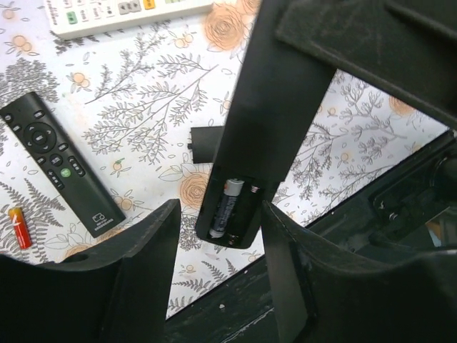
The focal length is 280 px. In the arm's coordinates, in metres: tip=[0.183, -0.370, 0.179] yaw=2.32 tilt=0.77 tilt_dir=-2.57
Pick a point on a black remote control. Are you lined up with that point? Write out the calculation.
Black remote control: at (27, 116)
Going straight down, the gripper lands at: (219, 206)
Offset right in the picture ≈ -0.161 m
Offset up in the picture ≈ 0.058 m
Picture right, in the arm's axes = (cos(yaw), sin(yaw)) = (cos(2.32), sin(2.32)) = (-0.681, 0.732)
Picture up, in the arm's axes = (-sin(yaw), cos(yaw)) = (-0.732, -0.681)
Move = offset right · picture right + offset up · picture up = -0.161 · (-0.681, 0.732) + 0.058 · (-0.732, -0.681) = (0.067, -0.157) m
Target = tip + move = (0.183, -0.370) + (0.067, -0.157) = (0.250, -0.527) m
Length of the move = √(0.067² + (-0.157)²) = 0.171 m
Lined up (within 0.02 m)? 0.171 ≥ 0.02, so no
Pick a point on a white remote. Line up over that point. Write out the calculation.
White remote: at (73, 18)
Going straight down, the gripper lands at: (219, 206)
Offset right in the picture ≈ -0.111 m
Offset up in the picture ≈ 0.142 m
Picture right, in the arm's axes = (cos(yaw), sin(yaw)) = (cos(2.32), sin(2.32)) = (-0.681, 0.732)
Picture up, in the arm's axes = (-sin(yaw), cos(yaw)) = (-0.732, -0.681)
Move = offset right · picture right + offset up · picture up = -0.111 · (-0.681, 0.732) + 0.142 · (-0.732, -0.681) = (-0.028, -0.178) m
Target = tip + move = (0.183, -0.370) + (-0.028, -0.178) = (0.155, -0.548) m
Length of the move = √((-0.028)² + (-0.178)²) = 0.180 m
Lined up to begin with (within 0.02 m)? 0.180 ≥ 0.02, so no
